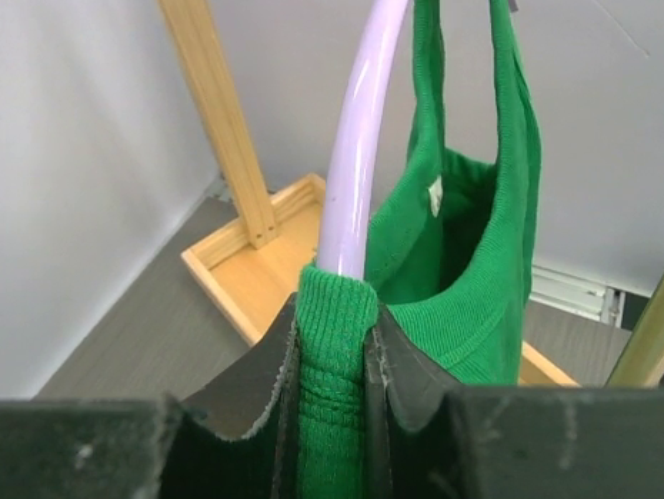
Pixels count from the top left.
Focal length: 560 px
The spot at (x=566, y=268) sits 0.79 m from the camera.
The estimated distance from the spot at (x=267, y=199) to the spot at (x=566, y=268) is 0.44 m.
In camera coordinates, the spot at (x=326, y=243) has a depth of 0.12 m.
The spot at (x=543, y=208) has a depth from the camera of 0.75 m.
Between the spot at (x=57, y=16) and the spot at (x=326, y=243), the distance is 0.66 m.
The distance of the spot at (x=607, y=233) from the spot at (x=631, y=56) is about 0.26 m.
